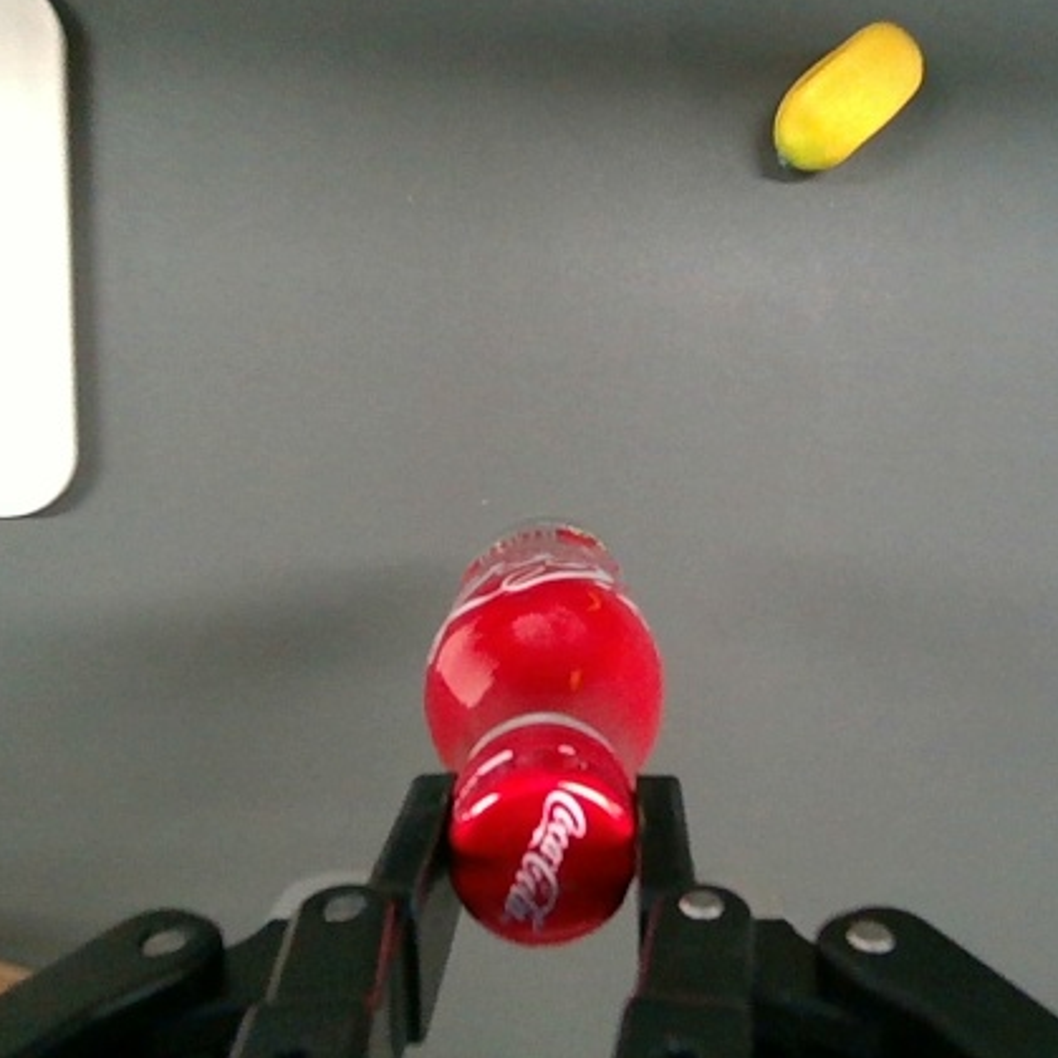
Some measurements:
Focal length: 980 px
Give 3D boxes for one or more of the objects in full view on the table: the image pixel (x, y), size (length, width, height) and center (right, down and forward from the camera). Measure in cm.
yellow mango: [844, 99]; [8.0, 4.3, 4.8]; [15.6, -21.6, 47.7] cm

